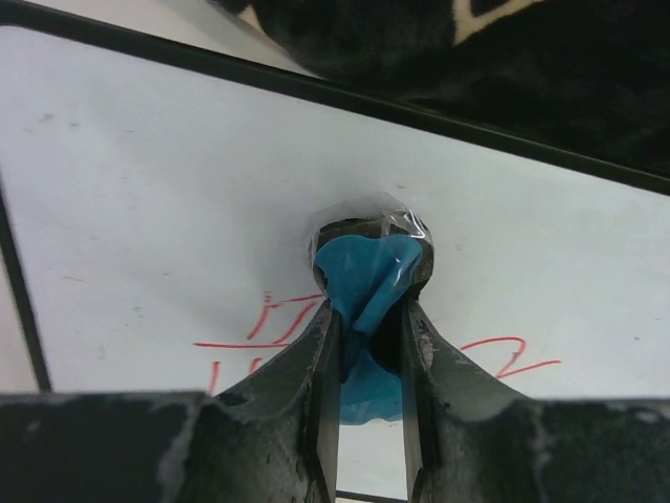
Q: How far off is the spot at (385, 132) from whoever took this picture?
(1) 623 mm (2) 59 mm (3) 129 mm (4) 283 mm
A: (3)
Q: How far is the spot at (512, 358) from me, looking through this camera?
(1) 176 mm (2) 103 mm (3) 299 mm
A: (1)
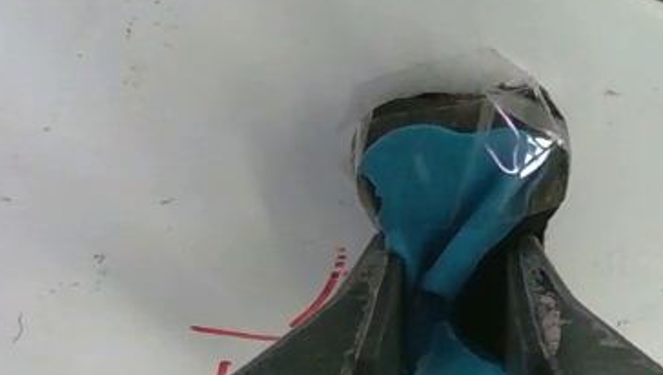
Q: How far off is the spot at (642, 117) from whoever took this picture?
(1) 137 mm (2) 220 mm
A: (1)
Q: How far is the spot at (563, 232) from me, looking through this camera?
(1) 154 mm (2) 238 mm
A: (1)
